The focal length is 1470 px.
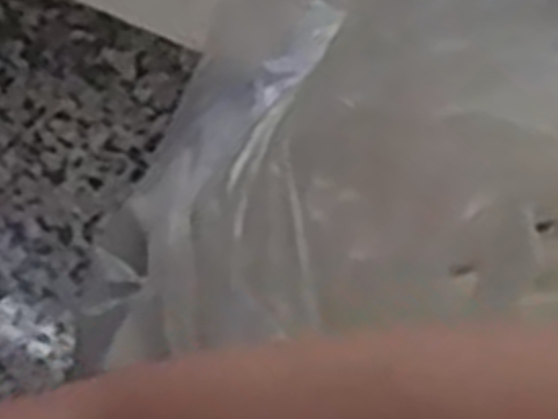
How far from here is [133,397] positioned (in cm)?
34.6

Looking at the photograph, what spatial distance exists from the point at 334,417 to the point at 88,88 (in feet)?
1.357

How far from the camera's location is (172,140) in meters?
0.673

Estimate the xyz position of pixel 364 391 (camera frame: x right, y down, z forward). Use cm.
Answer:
(1.9, 4.0, 33.4)

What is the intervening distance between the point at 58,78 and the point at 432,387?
0.424 metres

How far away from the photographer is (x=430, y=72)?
1.780 ft

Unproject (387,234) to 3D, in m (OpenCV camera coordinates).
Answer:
(0.039, 0.009, 0.550)

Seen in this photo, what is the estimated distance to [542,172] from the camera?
58.8 centimetres

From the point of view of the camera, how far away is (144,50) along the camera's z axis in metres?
0.738

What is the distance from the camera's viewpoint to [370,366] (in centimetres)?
33.7

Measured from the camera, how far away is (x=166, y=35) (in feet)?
2.507

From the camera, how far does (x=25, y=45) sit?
2.368 ft

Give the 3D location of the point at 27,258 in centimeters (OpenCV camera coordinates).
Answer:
(-11.2, 2.2, 64.9)

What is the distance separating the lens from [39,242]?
0.656 m
